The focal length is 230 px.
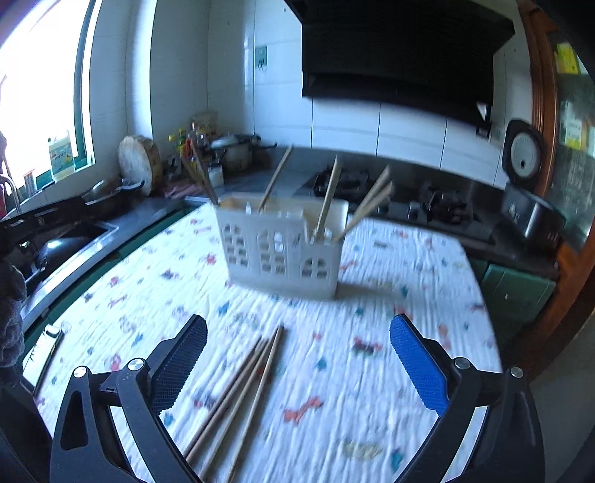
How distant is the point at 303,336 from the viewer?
30.5 centimetres

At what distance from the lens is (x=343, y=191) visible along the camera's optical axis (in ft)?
2.72

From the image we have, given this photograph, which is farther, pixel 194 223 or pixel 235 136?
pixel 235 136

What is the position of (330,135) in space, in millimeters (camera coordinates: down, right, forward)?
(-586, 168, 1023)

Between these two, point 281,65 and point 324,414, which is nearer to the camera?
point 324,414

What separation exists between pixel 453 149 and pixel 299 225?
102.8 centimetres

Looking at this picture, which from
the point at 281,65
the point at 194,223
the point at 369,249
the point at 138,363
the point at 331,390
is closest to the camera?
the point at 138,363

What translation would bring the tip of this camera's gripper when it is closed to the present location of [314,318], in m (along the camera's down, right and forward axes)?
(0.061, 0.025, 0.204)

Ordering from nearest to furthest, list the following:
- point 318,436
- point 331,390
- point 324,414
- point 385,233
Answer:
point 318,436 → point 324,414 → point 331,390 → point 385,233

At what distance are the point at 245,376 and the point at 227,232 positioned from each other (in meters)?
0.21

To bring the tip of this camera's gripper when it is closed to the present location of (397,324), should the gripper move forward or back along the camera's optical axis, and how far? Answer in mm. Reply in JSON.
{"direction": "back", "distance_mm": 27}

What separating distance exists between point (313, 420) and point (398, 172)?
107.2 centimetres

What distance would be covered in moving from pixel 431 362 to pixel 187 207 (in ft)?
3.15

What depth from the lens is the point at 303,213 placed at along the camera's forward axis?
13.74 inches

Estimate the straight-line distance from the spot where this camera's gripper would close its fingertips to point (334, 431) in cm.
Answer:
17.3

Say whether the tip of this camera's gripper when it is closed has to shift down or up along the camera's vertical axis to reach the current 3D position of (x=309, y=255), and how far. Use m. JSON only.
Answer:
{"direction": "up", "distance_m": 0.033}

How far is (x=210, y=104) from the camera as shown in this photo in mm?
1108

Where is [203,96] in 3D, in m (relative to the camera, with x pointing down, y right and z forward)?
(-0.935, -0.554, 1.049)

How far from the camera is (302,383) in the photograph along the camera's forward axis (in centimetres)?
24.4

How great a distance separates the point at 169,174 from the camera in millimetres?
882

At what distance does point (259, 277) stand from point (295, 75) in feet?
3.50

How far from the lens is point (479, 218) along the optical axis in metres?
0.72

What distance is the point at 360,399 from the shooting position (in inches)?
8.72

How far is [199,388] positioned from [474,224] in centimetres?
94.6

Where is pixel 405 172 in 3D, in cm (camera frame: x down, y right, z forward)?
(-38.7, 52.3, 96.4)

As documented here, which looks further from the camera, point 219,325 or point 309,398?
point 219,325

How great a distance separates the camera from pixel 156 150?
75.2 centimetres
